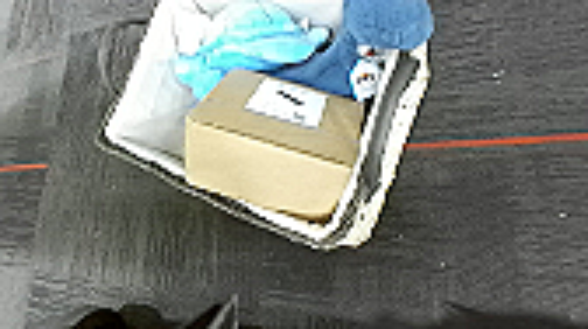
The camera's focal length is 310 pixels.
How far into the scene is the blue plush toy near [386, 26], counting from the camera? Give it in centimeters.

25.6 centimeters

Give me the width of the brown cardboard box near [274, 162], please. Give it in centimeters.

15.9 centimeters

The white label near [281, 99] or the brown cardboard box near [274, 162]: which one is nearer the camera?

the brown cardboard box

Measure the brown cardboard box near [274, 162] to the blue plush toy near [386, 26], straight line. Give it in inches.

6.0 inches

